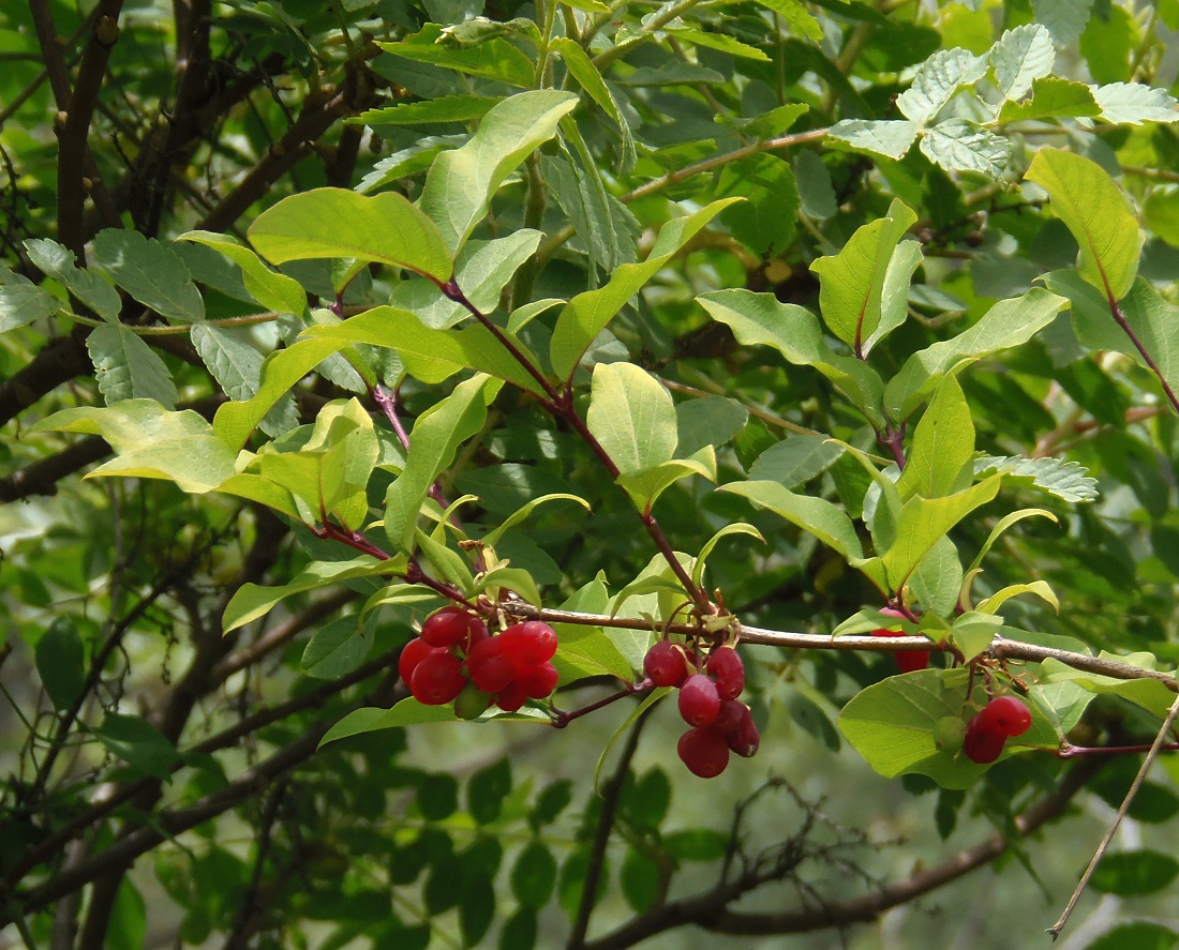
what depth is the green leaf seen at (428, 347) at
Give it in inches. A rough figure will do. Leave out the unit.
11
